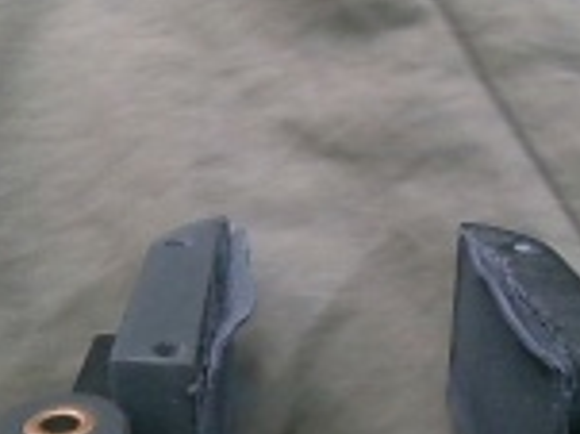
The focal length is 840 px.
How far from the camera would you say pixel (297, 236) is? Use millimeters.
approx. 122 mm
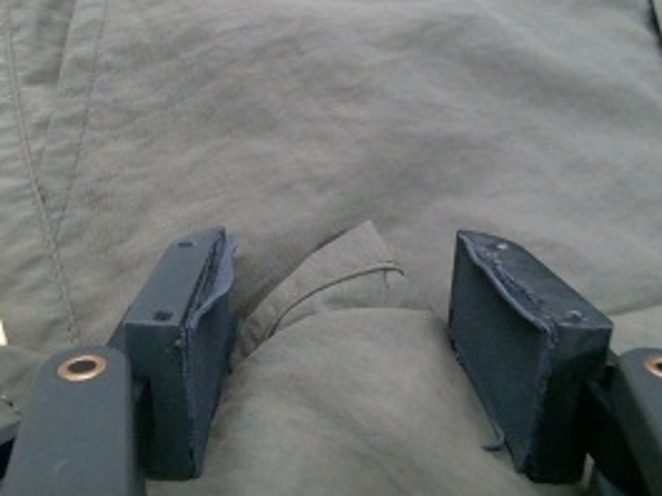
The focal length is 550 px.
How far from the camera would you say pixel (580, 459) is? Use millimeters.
approx. 74 mm
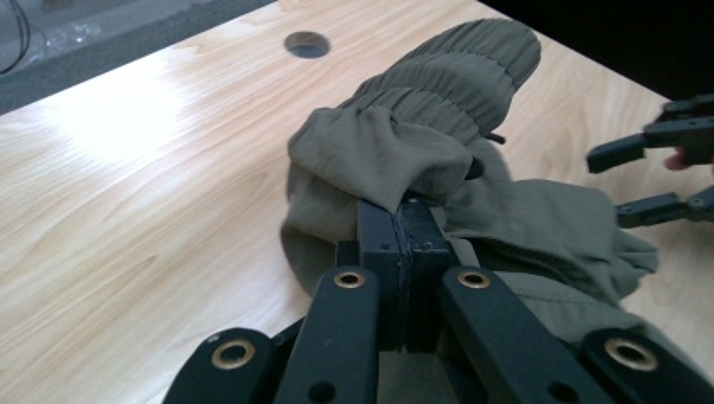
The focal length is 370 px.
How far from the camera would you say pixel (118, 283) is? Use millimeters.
approx. 229 mm
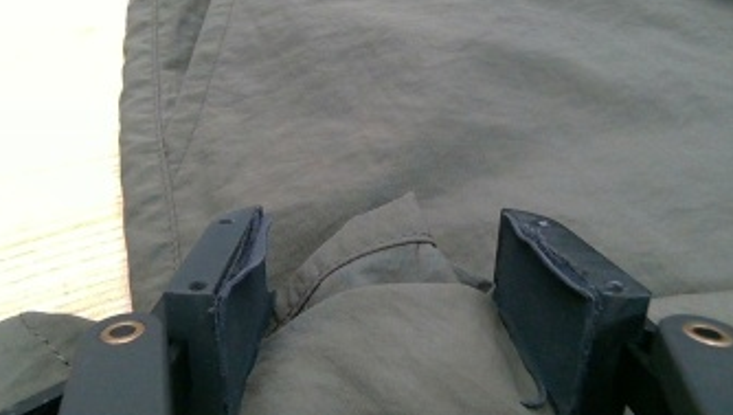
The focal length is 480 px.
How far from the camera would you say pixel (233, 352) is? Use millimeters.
approx. 71 mm
